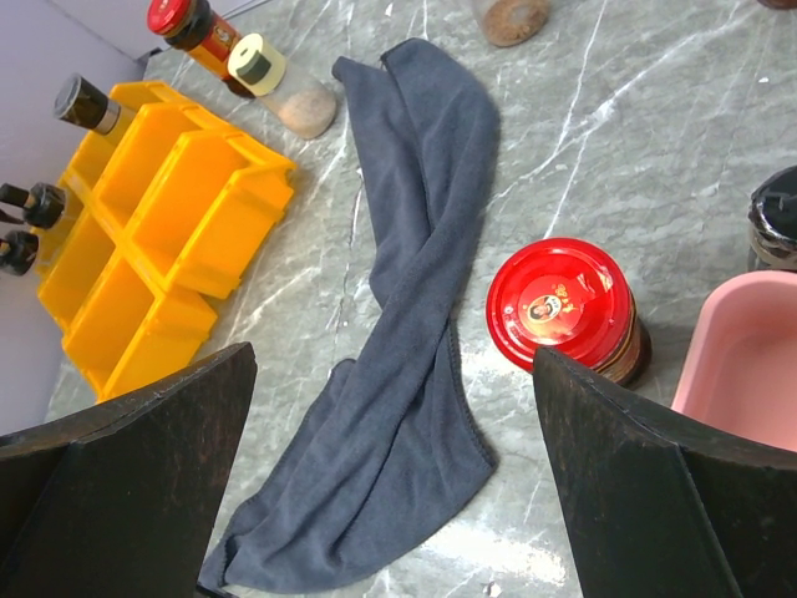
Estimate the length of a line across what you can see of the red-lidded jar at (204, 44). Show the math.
Physical size ≈ 5.5 cm
Edges: (194, 59), (223, 20)
Apparent size = sqrt((223 - 194)^2 + (59 - 20)^2) = 49 px
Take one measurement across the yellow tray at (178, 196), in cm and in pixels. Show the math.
Physical size ≈ 32.7 cm
Edges: (72, 358), (218, 119)
Apparent size = sqrt((218 - 72)^2 + (358 - 119)^2) = 280 px
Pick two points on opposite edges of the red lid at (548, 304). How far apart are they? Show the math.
Physical size ≈ 6.5 cm
Edges: (488, 308), (632, 299)
Apparent size = sqrt((632 - 488)^2 + (308 - 299)^2) = 144 px
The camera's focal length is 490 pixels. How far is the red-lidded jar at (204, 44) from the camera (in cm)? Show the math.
Distance from the camera = focal length * physical size / apparent size = 490 * 5.5 / 49 = 55.0 cm
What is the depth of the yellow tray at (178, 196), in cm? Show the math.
Distance from the camera = focal length * physical size / apparent size = 490 * 32.7 / 280 = 57.2 cm
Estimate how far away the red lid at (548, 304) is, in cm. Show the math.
Distance from the camera = focal length * physical size / apparent size = 490 * 6.5 / 144 = 22.1 cm
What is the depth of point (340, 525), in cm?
39.1
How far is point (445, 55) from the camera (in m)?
0.47
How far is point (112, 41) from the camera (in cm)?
81.8
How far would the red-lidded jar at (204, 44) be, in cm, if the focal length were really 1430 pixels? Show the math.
Distance from the camera = focal length * physical size / apparent size = 1430 * 5.5 / 49 = 160.5 cm
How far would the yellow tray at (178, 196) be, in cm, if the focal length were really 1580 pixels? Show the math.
Distance from the camera = focal length * physical size / apparent size = 1580 * 32.7 / 280 = 184.5 cm
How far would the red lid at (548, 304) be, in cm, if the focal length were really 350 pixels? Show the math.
Distance from the camera = focal length * physical size / apparent size = 350 * 6.5 / 144 = 15.8 cm
